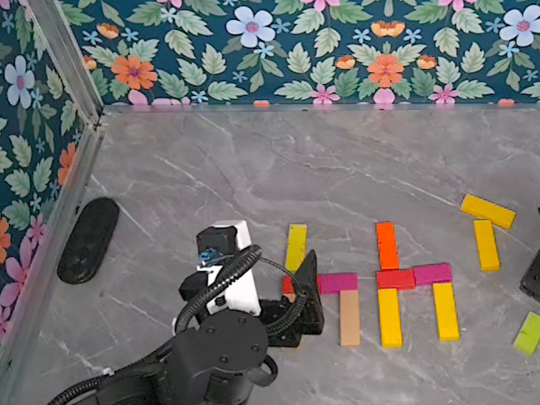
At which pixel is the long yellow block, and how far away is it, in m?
(297, 238), 1.026 m
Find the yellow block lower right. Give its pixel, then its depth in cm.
(390, 306), 94.2 cm
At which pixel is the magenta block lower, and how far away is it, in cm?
(431, 274), 98.2 cm
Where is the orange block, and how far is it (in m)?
(387, 240), 1.021 m
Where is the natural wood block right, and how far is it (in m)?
(351, 301), 0.954 m
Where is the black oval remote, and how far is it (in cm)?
(89, 242), 99.7 cm
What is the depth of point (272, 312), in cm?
58.3
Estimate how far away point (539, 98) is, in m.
1.249
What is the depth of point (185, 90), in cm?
123.2
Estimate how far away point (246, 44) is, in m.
1.148
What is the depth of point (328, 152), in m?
1.158
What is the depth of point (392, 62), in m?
1.181
